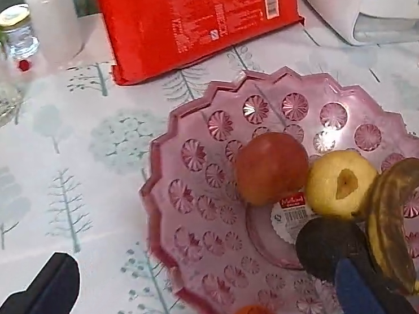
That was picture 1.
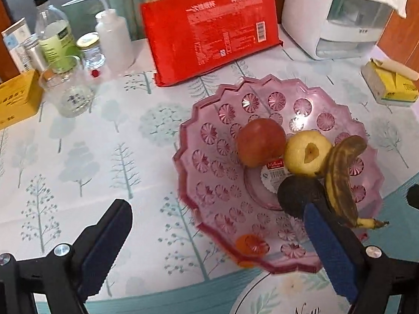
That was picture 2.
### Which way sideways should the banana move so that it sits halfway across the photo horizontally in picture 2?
left

